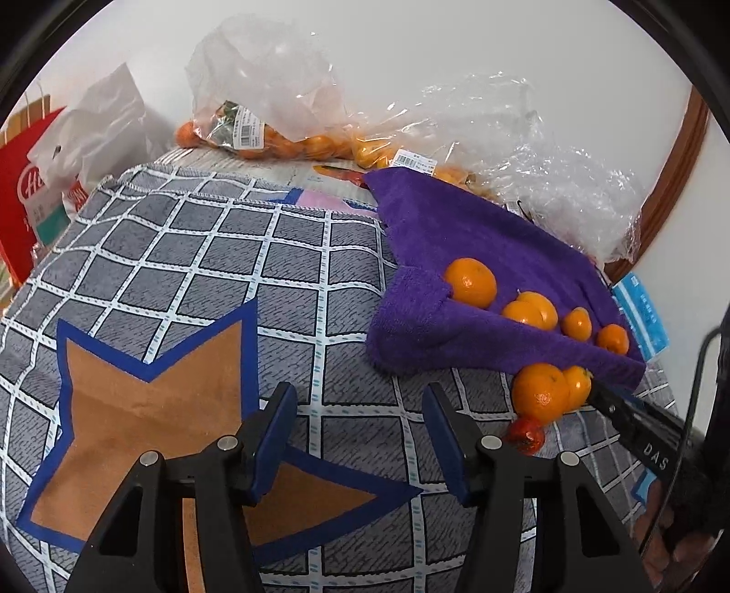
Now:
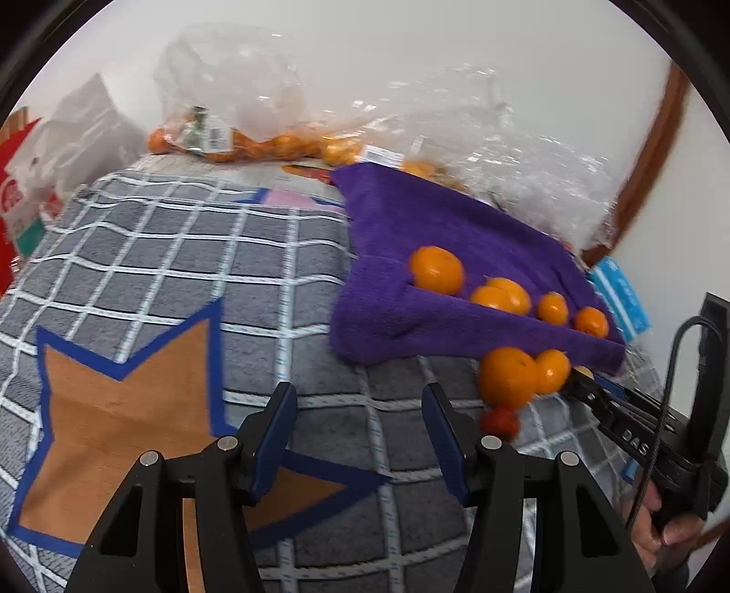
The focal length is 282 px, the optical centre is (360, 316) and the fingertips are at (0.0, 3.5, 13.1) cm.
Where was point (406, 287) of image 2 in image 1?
[443, 299]
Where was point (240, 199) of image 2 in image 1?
[273, 198]
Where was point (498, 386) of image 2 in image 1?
[527, 401]
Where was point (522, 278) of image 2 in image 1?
[550, 293]
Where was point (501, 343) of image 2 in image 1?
[531, 358]
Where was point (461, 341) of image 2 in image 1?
[492, 355]
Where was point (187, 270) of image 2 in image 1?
[218, 269]
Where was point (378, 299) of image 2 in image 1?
[414, 310]
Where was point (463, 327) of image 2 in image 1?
[494, 341]
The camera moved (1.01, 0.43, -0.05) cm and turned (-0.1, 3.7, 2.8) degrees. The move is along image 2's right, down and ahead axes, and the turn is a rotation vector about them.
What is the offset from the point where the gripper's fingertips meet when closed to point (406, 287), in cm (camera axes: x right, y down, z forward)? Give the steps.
In image 1: (443, 299)
Lens distortion: too large to triangulate
Estimated depth ≈ 14.0 cm
Right of the camera = (x − centre x) × depth / focal length = (406 − 360) × 14.0 / 282 = 2.3 cm
Down from the camera = (y − centre y) × depth / focal length = (287 − 316) × 14.0 / 282 = -1.4 cm
Offset = (right, down, depth) − fingertips = (2.3, -1.4, 14.0) − (0.0, 3.5, 13.1) = (2.3, -4.9, 0.9) cm
Between the fingers? no
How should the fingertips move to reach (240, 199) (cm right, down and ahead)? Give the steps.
In image 1: (273, 198)
Lens distortion: too large to triangulate
Estimated depth ≈ 21.5 cm
Right of the camera ≈ -10.5 cm
Down from the camera ≈ -10.3 cm
Offset = (right, down, depth) − fingertips = (-10.5, -10.3, 21.5) − (0.0, 3.5, 13.1) = (-10.5, -13.8, 8.4) cm
Between the fingers? no
